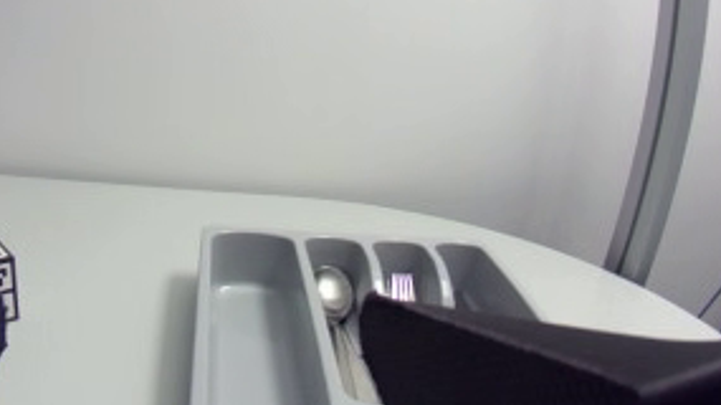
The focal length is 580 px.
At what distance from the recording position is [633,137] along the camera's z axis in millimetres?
949

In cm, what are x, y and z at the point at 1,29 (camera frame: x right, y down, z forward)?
(-47.0, -23.4, 63.4)

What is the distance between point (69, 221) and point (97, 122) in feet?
0.597

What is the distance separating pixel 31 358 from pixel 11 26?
50.0 cm

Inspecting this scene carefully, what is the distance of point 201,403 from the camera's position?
1.013ft

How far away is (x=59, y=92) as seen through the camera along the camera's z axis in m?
0.688

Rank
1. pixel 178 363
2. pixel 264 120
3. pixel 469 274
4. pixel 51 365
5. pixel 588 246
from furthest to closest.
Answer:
pixel 588 246
pixel 264 120
pixel 469 274
pixel 178 363
pixel 51 365

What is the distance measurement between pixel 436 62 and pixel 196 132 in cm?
35.6

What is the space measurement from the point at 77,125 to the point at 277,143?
11.04 inches

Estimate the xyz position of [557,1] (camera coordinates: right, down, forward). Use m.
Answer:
(0.322, -0.295, 0.823)

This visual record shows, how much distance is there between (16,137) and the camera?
2.275 feet

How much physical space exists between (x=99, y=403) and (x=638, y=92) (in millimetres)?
936

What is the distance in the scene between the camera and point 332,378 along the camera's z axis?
35.3 centimetres

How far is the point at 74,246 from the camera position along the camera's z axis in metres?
0.546

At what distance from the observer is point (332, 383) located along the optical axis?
0.348 m

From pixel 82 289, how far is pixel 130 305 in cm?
5.1

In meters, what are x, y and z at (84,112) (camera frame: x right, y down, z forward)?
(-0.370, -0.122, 0.708)

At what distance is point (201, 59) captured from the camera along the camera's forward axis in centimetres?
72.4

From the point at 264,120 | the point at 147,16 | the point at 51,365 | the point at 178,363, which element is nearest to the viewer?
the point at 51,365

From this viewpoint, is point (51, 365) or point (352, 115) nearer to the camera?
point (51, 365)

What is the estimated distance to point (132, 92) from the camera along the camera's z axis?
2.345 feet

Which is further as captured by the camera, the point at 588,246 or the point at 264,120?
the point at 588,246

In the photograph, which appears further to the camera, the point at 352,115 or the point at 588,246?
the point at 588,246
